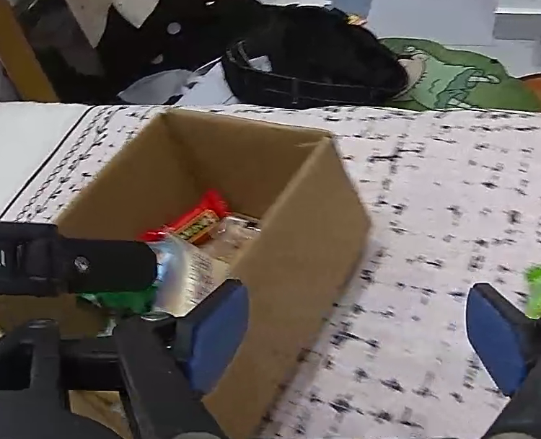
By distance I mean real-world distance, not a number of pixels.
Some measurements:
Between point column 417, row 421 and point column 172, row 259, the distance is 17 cm.
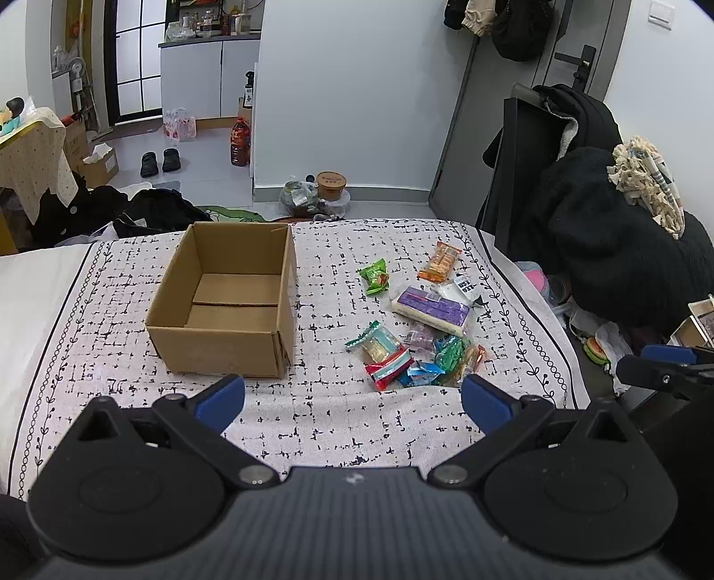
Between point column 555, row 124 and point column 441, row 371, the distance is 55 cm.
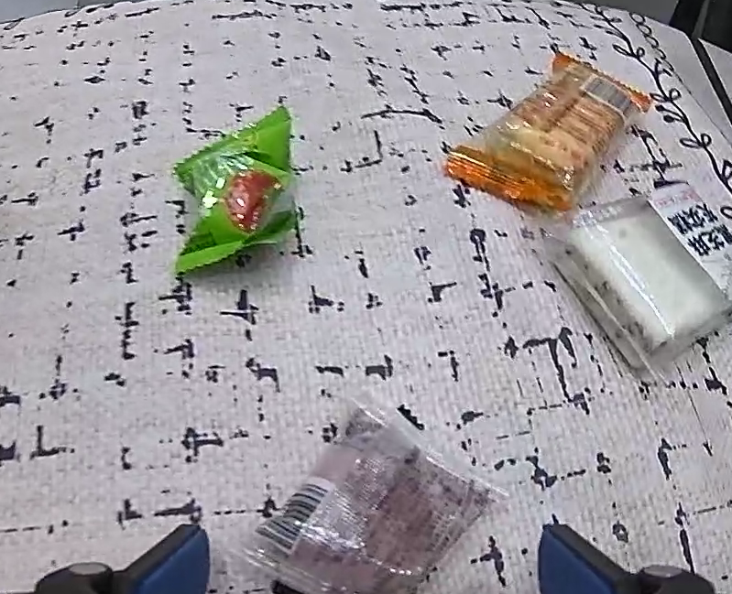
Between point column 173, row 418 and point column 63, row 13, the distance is 25 cm.
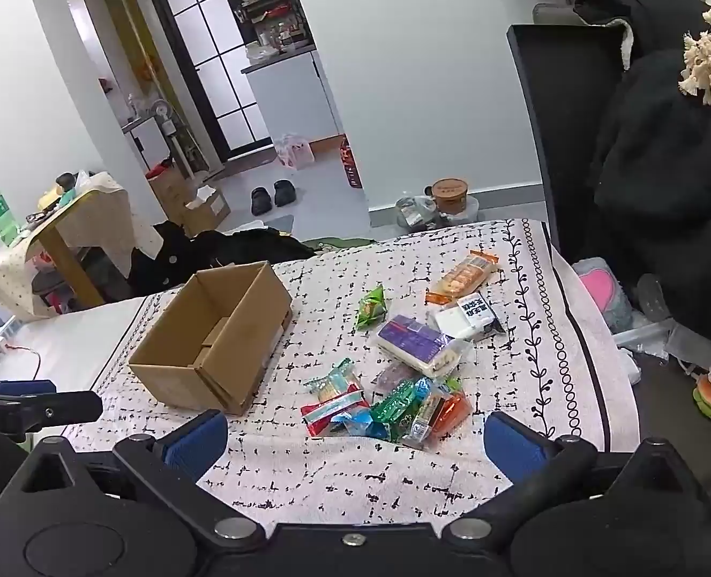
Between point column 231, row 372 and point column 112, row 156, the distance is 172 cm.
